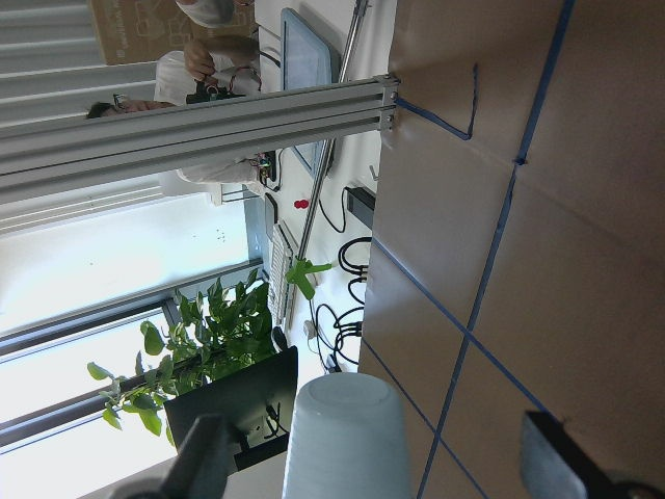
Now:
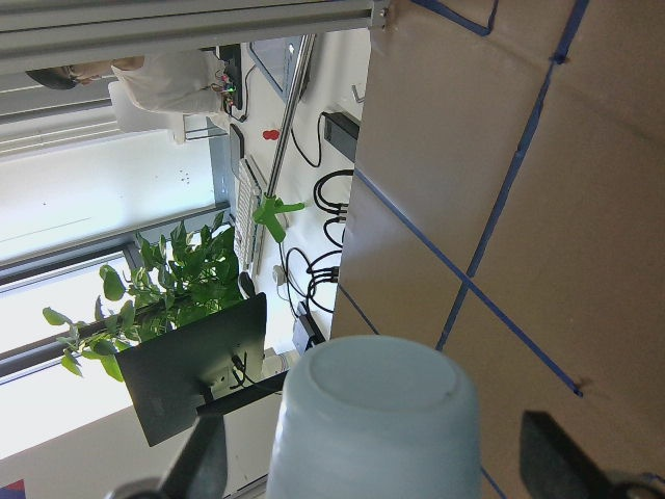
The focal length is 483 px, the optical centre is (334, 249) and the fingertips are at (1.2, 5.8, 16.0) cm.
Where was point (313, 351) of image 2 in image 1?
[312, 380]
